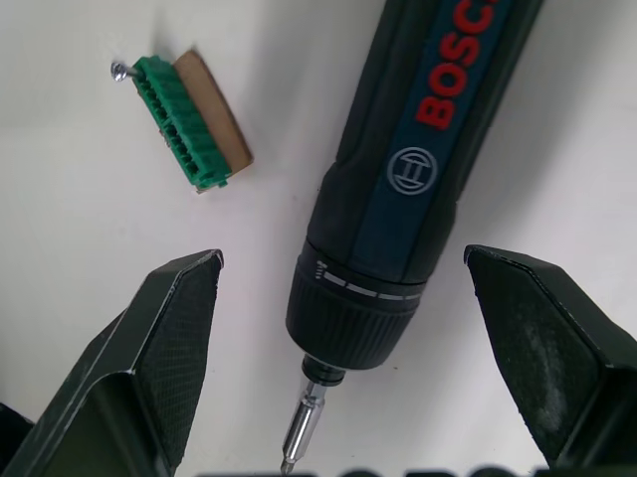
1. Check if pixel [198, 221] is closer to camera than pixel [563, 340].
no
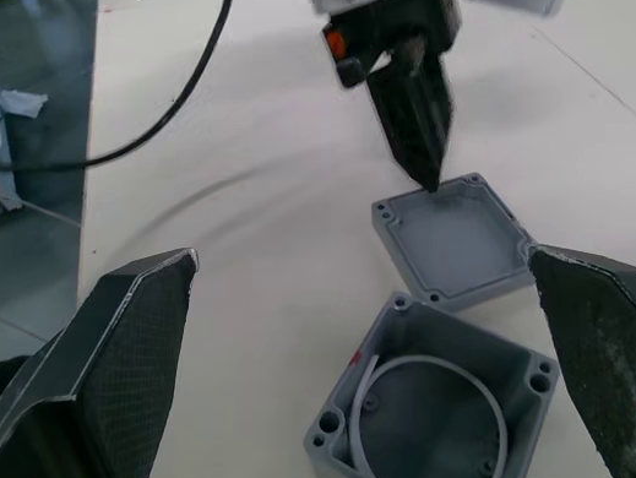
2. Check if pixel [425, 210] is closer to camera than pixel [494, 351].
no
